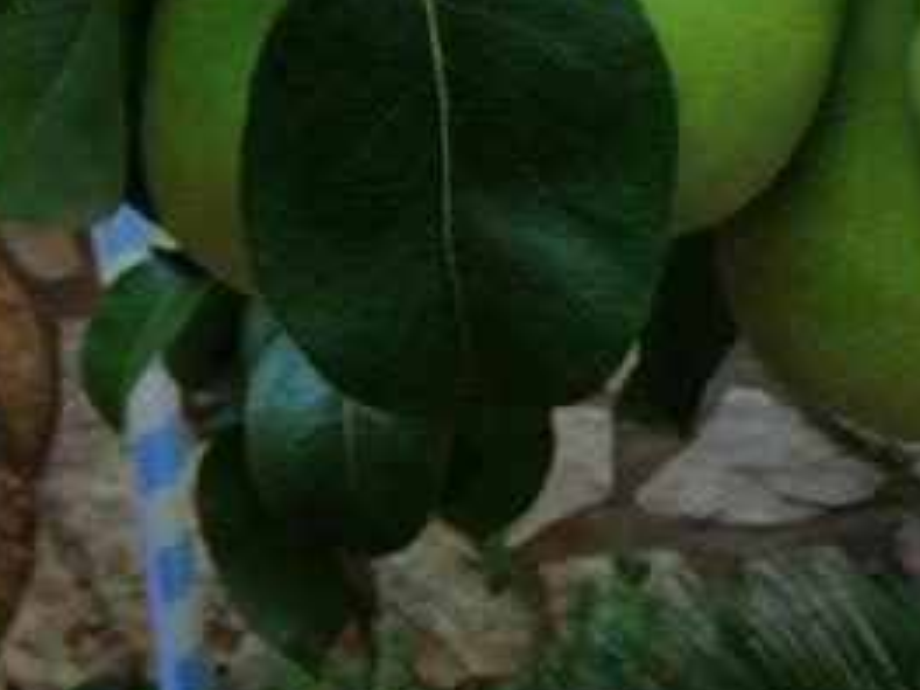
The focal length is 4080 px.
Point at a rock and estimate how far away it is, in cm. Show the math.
Location: (757, 467)
Endpoints: (648, 481), (872, 467)
Apparent size = sqrt((872 - 648)^2 + (481 - 467)^2) = 224 px
True size ≈ 16.0 cm
Distance from the camera = focal length * true size / apparent size = 4080 * 16.0 / 224 = 291.4 cm
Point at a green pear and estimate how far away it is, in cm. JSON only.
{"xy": [897, 243], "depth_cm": 61.7}
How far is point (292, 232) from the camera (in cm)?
61.5
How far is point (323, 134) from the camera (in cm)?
61.8
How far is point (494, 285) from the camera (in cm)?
61.7
